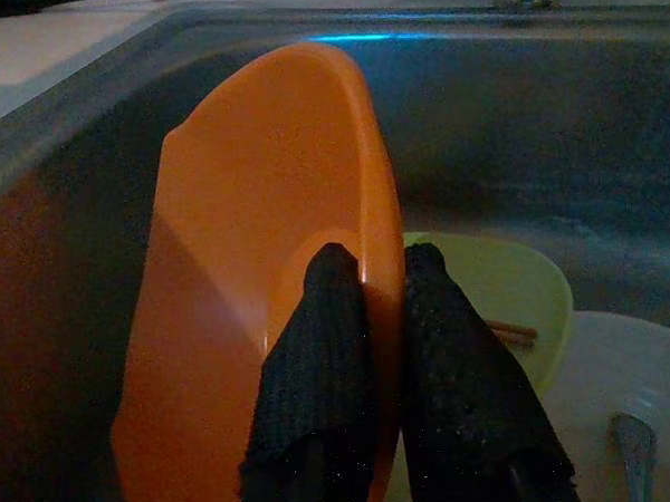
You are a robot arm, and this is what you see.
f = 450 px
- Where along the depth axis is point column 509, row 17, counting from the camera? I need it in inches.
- About 11.5 inches from the camera.
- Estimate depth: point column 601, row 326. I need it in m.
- I'd estimate 0.261 metres.
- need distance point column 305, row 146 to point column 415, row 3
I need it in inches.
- It's about 9.7 inches.
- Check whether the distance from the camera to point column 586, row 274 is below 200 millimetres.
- no
